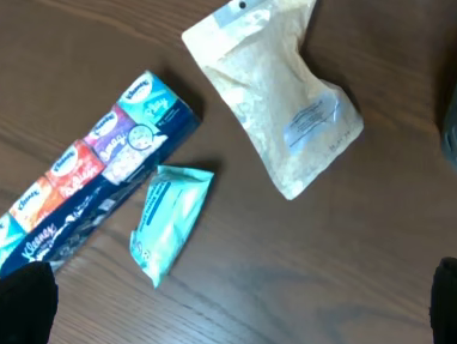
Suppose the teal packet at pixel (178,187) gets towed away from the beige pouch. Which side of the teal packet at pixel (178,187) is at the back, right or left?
right
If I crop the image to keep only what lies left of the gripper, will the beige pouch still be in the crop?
no
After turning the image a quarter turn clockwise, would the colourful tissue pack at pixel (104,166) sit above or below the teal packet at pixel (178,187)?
above
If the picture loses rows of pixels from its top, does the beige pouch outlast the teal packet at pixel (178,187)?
no
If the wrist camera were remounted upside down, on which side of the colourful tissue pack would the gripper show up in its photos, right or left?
left
